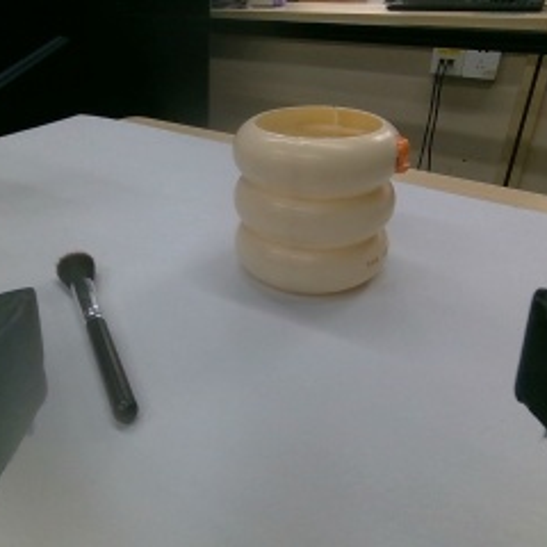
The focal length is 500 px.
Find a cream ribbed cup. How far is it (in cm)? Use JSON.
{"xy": [315, 199], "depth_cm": 27.8}
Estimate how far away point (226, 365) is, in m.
0.260
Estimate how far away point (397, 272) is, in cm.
33.5
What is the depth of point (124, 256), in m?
0.362
